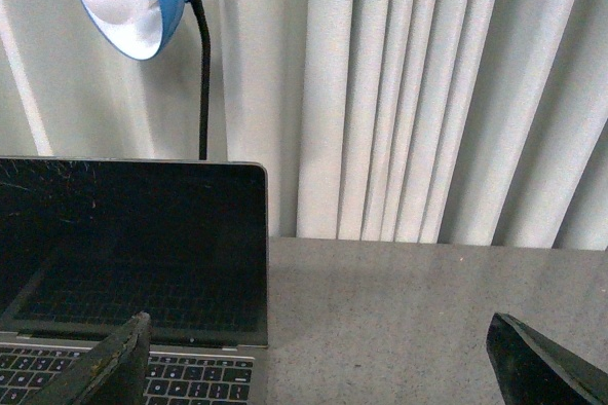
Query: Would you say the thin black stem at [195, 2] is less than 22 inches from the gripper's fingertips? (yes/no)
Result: Yes
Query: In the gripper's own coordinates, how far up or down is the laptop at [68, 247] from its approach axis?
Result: Down: 4.7 inches
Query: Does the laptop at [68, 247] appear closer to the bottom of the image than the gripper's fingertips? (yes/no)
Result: No
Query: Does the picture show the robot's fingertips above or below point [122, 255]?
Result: Below
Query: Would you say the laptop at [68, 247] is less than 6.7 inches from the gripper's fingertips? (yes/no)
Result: No
